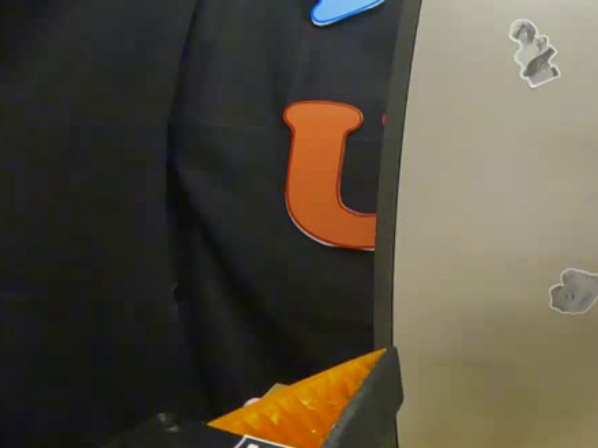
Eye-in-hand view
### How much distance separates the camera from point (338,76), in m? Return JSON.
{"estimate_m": 0.778}

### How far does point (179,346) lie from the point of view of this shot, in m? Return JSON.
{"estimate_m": 0.831}

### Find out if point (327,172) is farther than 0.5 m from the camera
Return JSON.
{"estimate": true}

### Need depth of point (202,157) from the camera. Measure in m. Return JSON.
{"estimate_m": 0.830}

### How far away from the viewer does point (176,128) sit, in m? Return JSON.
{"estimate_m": 0.831}

